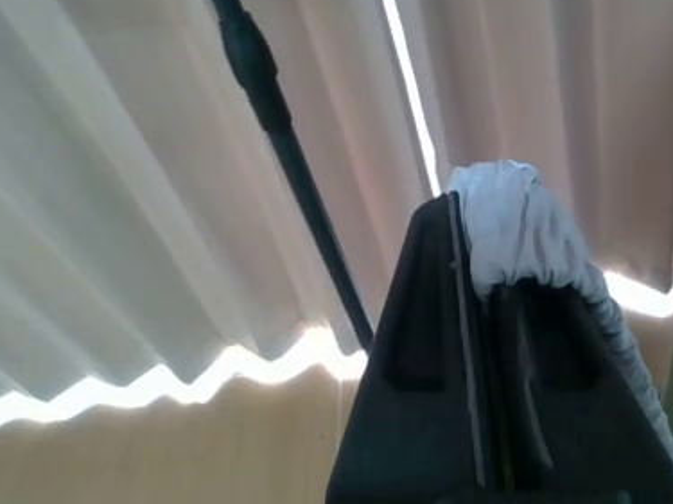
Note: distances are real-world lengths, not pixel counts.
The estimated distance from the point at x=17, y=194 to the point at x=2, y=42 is 236 mm.
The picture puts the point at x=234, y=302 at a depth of 1015 mm.
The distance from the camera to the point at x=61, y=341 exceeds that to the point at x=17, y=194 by 249 mm.
